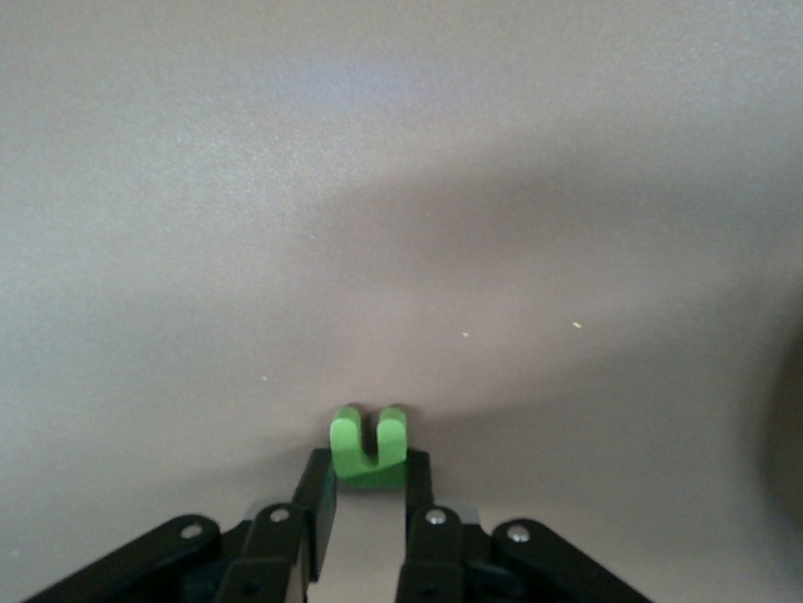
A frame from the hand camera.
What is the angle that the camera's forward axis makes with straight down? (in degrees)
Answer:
14
